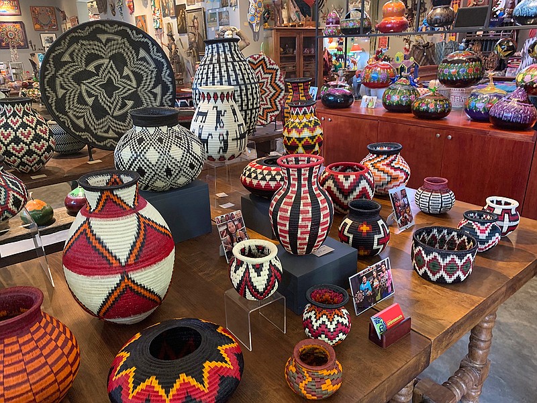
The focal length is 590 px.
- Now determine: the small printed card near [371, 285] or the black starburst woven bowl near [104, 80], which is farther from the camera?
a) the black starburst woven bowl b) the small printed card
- a
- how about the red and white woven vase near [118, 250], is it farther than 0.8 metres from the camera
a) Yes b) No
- a
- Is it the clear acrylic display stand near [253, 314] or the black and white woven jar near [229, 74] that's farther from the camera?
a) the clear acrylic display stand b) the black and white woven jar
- b
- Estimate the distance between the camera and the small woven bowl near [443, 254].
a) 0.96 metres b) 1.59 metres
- b
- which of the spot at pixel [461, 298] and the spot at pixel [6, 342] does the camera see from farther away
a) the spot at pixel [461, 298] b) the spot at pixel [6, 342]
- a
